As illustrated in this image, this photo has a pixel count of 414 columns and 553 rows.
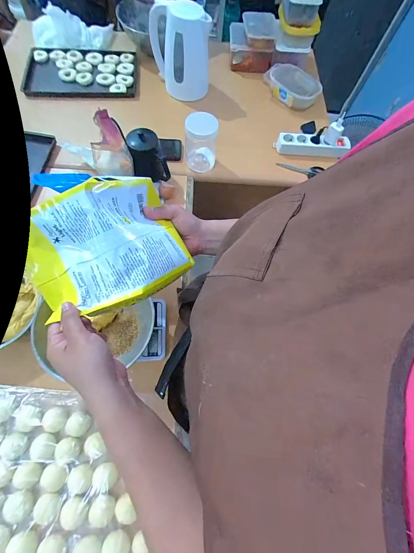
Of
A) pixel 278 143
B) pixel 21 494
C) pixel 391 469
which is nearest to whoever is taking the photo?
pixel 391 469

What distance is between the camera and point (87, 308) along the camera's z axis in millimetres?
307

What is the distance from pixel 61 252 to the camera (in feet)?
1.065

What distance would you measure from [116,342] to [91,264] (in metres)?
0.244

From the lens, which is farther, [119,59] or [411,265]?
[119,59]

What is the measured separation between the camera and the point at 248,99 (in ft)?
2.971

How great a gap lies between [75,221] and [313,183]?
0.902ft

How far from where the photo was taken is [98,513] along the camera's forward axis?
43.7 cm

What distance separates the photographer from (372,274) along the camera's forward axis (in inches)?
6.19

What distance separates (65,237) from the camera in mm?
321

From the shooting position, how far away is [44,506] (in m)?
0.441

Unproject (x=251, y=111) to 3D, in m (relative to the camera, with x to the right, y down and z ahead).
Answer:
(0.161, -0.588, 0.895)

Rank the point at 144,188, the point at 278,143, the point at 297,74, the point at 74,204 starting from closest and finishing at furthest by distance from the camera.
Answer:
the point at 74,204 → the point at 144,188 → the point at 278,143 → the point at 297,74

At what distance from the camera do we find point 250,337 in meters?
0.200

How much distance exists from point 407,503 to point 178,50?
105.0cm

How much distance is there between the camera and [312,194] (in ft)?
0.703

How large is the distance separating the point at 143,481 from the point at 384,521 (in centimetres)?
21.8

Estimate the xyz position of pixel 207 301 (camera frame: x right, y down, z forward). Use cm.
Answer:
(0.1, 2.6, 26.0)

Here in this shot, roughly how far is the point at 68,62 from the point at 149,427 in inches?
47.95

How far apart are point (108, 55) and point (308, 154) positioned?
0.820 metres

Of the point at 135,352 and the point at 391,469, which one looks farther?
the point at 135,352

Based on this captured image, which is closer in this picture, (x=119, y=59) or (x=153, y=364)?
(x=153, y=364)

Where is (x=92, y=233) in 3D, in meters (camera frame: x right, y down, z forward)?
(-0.145, -0.054, 0.318)
